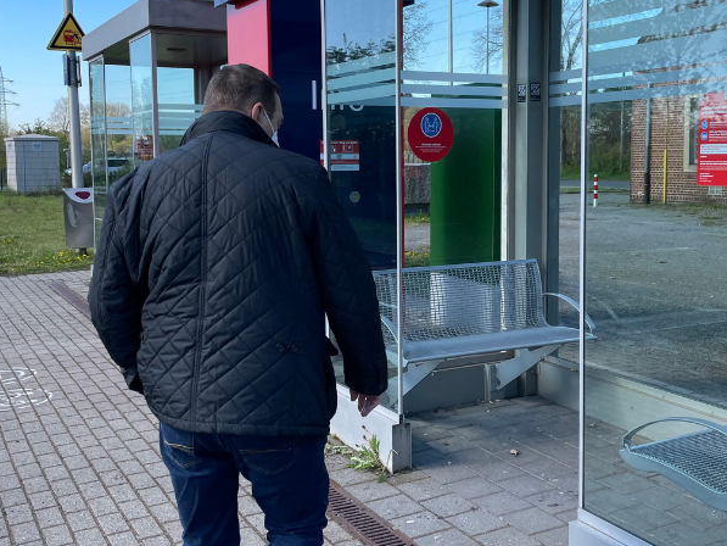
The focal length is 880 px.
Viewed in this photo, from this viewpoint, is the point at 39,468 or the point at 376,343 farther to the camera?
the point at 39,468

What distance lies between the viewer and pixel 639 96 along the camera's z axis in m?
3.25

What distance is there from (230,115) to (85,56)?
10656 mm

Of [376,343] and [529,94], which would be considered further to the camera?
[529,94]

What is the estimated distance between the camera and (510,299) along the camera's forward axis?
5.72 metres

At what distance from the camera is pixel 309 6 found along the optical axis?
6.63m

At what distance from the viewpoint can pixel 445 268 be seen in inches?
219

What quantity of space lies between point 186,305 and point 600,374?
1769 mm

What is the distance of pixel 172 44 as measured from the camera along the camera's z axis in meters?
9.72

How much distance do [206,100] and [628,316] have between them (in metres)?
1.96

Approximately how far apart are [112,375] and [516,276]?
3388 mm

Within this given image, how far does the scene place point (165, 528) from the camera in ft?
13.4

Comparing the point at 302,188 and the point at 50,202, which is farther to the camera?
the point at 50,202

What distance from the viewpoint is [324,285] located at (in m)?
2.44

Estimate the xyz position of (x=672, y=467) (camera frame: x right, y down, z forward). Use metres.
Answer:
(1.08, 0.67, 3.05)

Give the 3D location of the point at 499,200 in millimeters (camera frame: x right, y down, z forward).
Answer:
(915, -487, 5872)

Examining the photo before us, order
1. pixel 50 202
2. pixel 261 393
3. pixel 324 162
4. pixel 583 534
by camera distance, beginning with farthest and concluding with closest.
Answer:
pixel 50 202 → pixel 324 162 → pixel 583 534 → pixel 261 393

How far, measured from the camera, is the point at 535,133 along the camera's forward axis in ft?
18.7

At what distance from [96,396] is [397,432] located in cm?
281

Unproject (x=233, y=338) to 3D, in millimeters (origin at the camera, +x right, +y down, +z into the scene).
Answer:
(-345, 172, 2354)

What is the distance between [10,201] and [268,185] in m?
36.6

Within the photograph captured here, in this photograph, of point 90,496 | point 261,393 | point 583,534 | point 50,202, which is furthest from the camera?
point 50,202

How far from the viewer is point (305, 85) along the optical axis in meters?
6.70
